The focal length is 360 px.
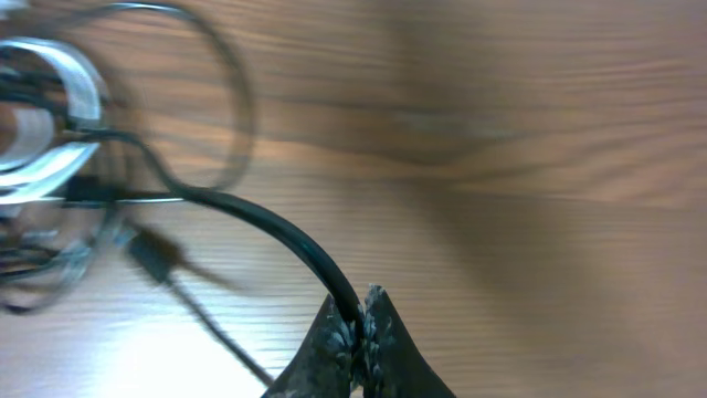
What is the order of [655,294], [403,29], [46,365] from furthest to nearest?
1. [655,294]
2. [403,29]
3. [46,365]

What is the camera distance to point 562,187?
263 millimetres

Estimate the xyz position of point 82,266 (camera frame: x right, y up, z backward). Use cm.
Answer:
(-15.4, -4.0, -20.3)

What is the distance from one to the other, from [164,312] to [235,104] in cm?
13.2

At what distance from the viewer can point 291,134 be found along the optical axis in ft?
0.755

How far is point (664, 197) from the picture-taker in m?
0.279

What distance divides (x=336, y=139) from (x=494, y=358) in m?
0.184

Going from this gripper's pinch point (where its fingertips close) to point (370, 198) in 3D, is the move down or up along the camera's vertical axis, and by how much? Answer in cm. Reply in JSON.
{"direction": "up", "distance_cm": 3.4}

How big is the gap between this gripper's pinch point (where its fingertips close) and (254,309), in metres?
0.141

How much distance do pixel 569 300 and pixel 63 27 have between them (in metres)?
0.376

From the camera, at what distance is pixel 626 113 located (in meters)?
0.278

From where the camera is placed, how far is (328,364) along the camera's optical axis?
6.3 centimetres

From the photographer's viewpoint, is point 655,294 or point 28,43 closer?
point 28,43

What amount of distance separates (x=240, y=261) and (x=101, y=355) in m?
0.092

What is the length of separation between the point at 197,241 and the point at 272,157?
0.068 m

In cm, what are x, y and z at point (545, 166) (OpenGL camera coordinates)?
(14.3, 2.3, -26.2)

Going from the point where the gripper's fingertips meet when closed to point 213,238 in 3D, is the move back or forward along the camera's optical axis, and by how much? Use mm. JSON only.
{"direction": "forward", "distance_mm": 123}

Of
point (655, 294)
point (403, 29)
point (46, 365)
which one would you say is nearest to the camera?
point (46, 365)

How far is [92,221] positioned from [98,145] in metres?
0.045

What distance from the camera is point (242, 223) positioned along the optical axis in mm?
221

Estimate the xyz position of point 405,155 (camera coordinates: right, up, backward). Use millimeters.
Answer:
(38, 29, -243)

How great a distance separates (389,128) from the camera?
242 millimetres

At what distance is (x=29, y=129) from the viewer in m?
0.203

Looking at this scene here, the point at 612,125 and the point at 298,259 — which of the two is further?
the point at 612,125

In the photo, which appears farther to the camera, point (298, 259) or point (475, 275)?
point (475, 275)

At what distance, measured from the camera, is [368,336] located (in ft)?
0.252

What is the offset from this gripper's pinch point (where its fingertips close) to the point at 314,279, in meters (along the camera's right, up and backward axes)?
(-0.023, -0.017, -0.132)
